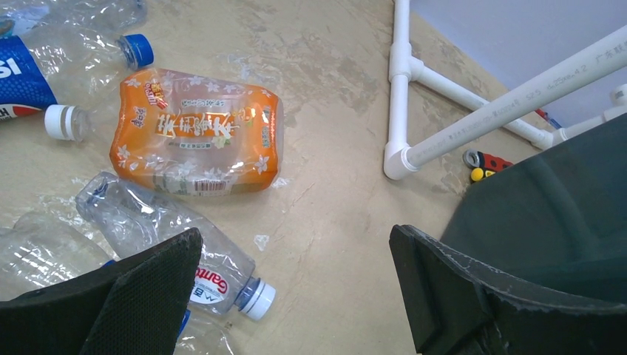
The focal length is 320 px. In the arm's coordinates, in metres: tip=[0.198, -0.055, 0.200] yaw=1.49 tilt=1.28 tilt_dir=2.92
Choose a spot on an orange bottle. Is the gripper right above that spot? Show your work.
Orange bottle: at (196, 133)
Where the gripper would land: (236, 269)
Gap right in the image ≈ -0.050 m
Gap up in the image ≈ 0.110 m
Image right, in the arm's axes = (cos(yaw), sin(yaw)) = (cos(1.49), sin(1.49)) = (0.081, 0.997)
Image up, in the arm's axes = (-sin(yaw), cos(yaw)) = (-0.997, 0.081)
Move = gap right × image right + gap up × image up = -0.050 × (0.081, 0.997) + 0.110 × (-0.997, 0.081) = (-0.114, -0.041) m
Goal = tip + move = (0.198, -0.055) + (-0.114, -0.041) = (0.084, -0.096) m
Distance to move = √((-0.114)² + (-0.041)²) = 0.121 m
Lined up (within 0.02 m)? 0.121 ≥ 0.02, so no
